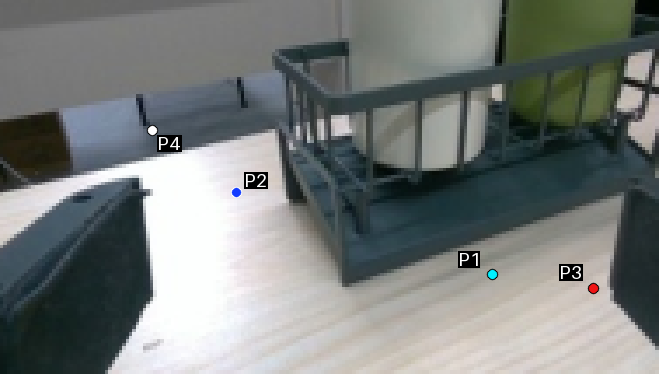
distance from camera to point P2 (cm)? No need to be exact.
37
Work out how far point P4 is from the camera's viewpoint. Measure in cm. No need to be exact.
206
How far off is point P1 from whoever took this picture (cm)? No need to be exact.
28
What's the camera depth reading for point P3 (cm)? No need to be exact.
26
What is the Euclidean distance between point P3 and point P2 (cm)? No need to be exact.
23
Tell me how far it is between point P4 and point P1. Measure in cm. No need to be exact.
197
